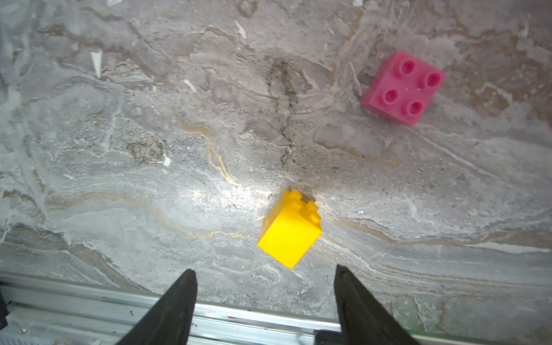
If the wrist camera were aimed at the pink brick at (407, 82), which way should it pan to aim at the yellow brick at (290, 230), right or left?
left
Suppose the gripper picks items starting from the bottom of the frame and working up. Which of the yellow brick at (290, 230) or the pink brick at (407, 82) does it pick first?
the yellow brick
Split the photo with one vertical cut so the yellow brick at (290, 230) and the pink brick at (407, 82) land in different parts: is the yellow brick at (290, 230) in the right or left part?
left
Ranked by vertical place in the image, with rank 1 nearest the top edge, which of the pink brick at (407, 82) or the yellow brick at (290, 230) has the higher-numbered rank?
the yellow brick
